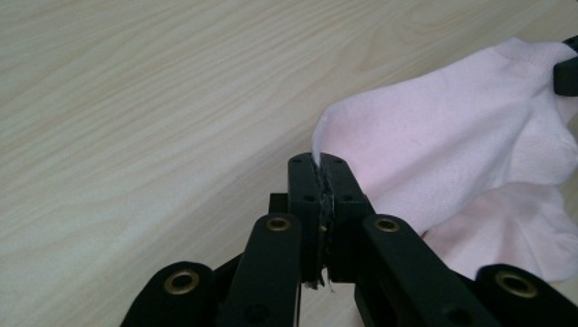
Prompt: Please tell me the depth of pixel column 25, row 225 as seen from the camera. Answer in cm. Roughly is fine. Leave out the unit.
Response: 16

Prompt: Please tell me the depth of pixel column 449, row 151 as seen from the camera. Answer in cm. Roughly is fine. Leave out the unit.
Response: 13

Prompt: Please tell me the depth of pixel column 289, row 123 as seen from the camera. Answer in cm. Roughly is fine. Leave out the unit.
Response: 21

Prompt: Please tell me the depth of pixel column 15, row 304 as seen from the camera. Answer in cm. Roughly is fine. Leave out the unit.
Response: 14

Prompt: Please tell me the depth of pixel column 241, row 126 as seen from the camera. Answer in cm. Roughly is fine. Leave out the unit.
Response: 20

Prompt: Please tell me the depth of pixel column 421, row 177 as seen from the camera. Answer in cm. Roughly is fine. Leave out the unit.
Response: 12

